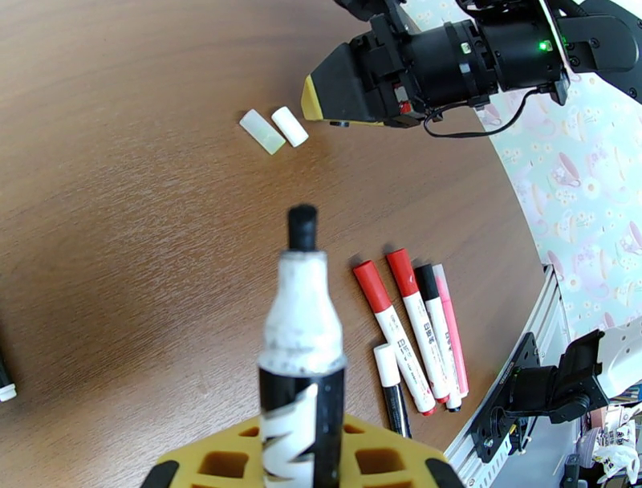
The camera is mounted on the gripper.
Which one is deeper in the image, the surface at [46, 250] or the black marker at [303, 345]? surface at [46, 250]
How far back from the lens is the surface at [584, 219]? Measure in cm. 43.6
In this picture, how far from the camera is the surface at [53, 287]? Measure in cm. 15.0
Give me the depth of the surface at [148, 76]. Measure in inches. 8.1
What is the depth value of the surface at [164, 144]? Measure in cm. 20.4
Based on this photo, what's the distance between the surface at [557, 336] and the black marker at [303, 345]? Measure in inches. 24.6
